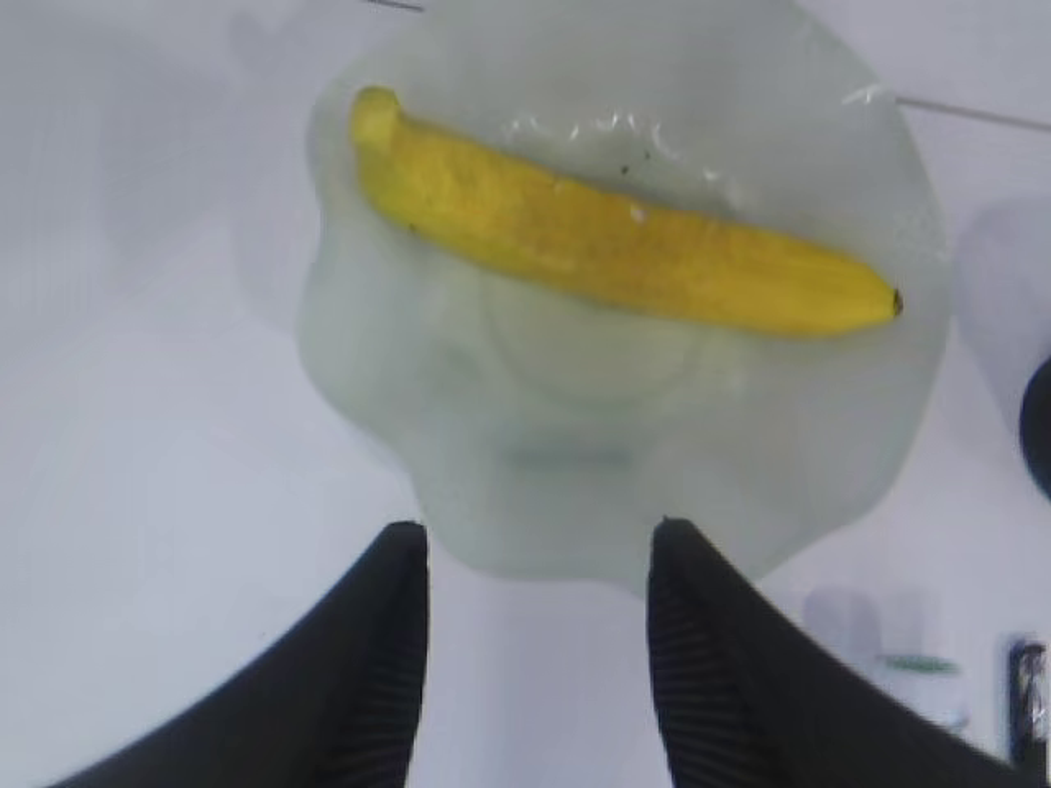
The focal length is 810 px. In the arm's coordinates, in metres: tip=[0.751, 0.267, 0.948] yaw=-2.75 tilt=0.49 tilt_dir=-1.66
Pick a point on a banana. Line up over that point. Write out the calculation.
Banana: pixel (527, 222)
Where the gripper would land: (418, 487)
Offset right in the image ≈ 0.035 m
Offset up in the image ≈ 0.092 m
Image right, in the arm's axes = (cos(yaw), sin(yaw)) = (cos(-2.75), sin(-2.75)) = (-0.924, -0.382)
Image up, in the arm's axes = (-sin(yaw), cos(yaw)) = (0.382, -0.924)
Move = offset right × image right + offset up × image up = 0.035 × (-0.924, -0.382) + 0.092 × (0.382, -0.924) = (0.003, -0.098) m
Goal = tip + move = (0.751, 0.267) + (0.003, -0.098) = (0.754, 0.169) m
Distance to move = √(0.003² + (-0.098)²) = 0.098 m
Lined up already (within 0.02 m)? 0.098 ≥ 0.02, so no
